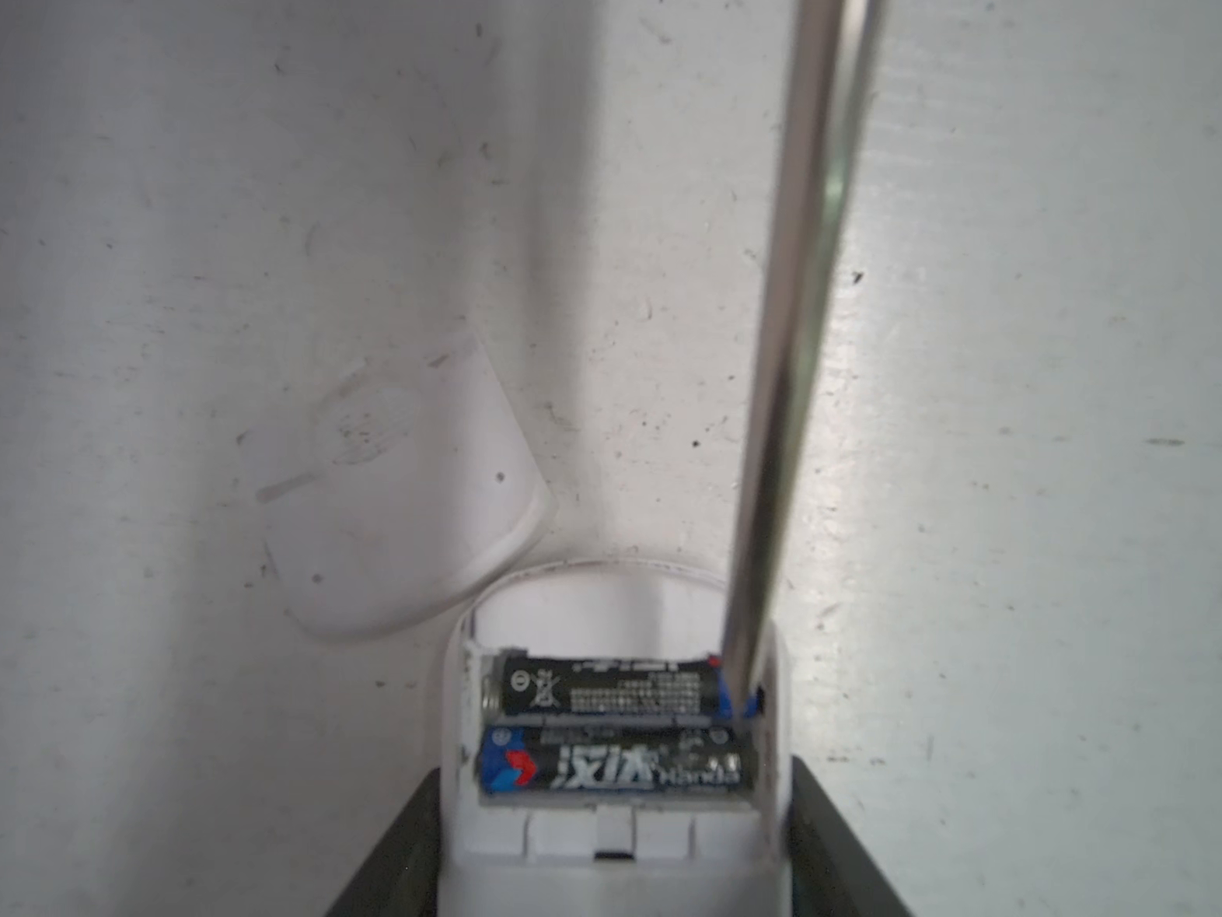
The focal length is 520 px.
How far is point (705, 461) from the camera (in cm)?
9.7
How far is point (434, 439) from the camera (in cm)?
9.7
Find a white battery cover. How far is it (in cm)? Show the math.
Position in the image: (406, 502)
Edge pixels: (267, 551), (523, 434)
Span in pixels = sqrt((523 - 267)^2 + (551 - 434)^2) = 281 px
Actual span: about 5.3 cm
Depth = focal length * actual span / span in pixels = 520 * 5.3 / 281 = 9.8 cm
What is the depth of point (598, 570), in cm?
8.7
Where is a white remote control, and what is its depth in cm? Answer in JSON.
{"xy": [616, 873], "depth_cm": 7.5}
